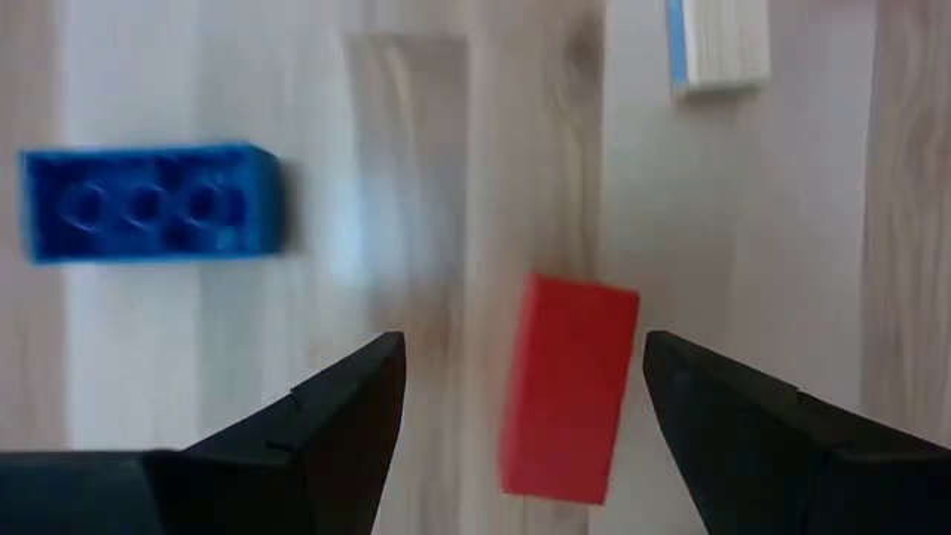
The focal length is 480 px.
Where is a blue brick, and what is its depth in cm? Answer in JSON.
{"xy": [167, 202], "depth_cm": 13.6}
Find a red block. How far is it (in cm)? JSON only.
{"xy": [580, 317], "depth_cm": 13.2}
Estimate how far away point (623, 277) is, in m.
0.162
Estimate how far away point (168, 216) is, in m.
0.136
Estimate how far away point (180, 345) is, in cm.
16.1
